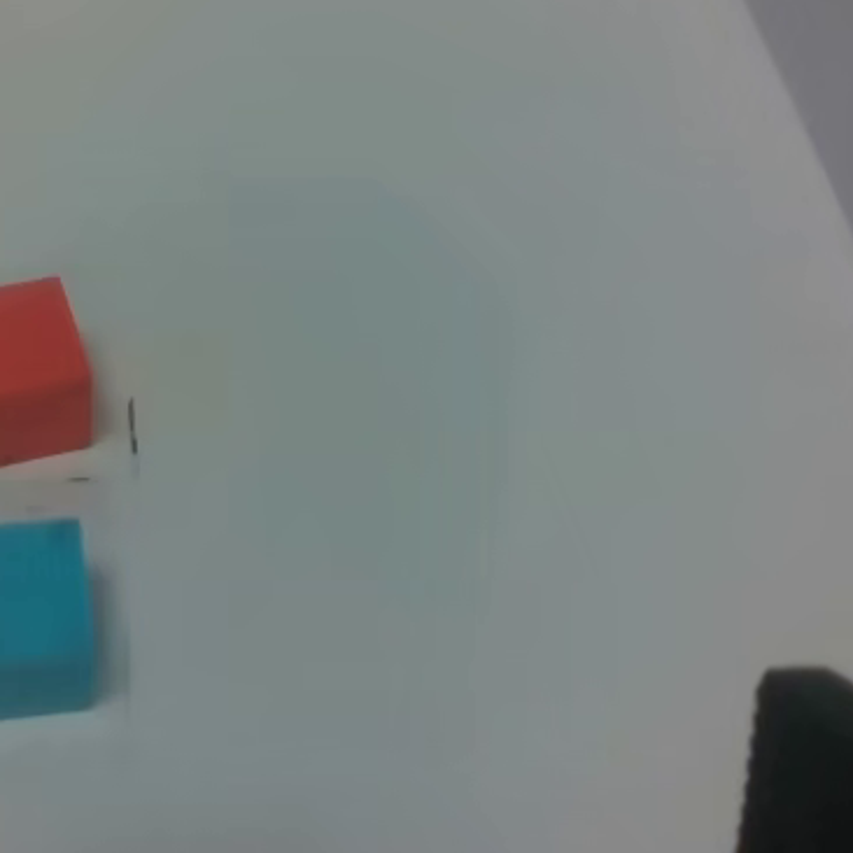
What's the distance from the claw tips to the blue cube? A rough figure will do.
26 cm

